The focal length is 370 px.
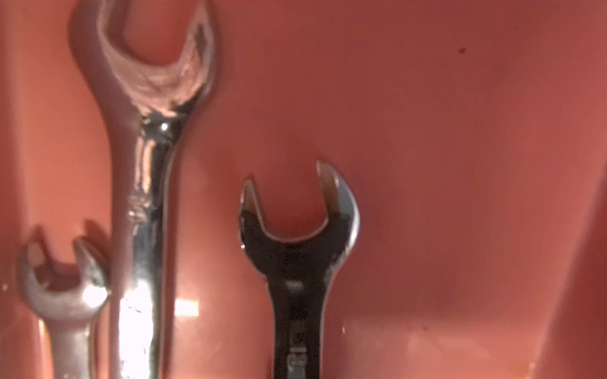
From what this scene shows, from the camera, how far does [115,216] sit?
7.6 cm

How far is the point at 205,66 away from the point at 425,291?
71 mm

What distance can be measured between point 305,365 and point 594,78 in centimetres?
8.7

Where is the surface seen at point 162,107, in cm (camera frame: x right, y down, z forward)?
(-2.9, -1.5, 7.4)

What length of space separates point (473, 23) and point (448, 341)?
2.79 inches

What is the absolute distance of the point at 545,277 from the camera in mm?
95

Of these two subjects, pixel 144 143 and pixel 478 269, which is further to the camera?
pixel 478 269

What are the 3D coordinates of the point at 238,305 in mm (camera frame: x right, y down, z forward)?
(-16, 26, 87)

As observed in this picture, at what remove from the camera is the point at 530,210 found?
92 mm

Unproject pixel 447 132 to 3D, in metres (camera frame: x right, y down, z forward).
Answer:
(0.032, -0.011, 0.086)

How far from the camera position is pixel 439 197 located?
0.290 ft

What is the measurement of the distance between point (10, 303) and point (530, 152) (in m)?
0.125

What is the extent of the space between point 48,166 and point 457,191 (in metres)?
0.093

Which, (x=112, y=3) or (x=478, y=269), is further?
(x=478, y=269)

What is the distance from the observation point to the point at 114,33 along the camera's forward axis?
0.239 feet

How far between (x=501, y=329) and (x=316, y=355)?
5.0cm

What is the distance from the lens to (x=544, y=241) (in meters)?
0.093

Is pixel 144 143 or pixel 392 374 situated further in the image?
pixel 392 374

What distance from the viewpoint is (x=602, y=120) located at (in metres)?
0.088

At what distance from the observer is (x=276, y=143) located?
0.081m

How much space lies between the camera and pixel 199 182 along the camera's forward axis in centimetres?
8.0
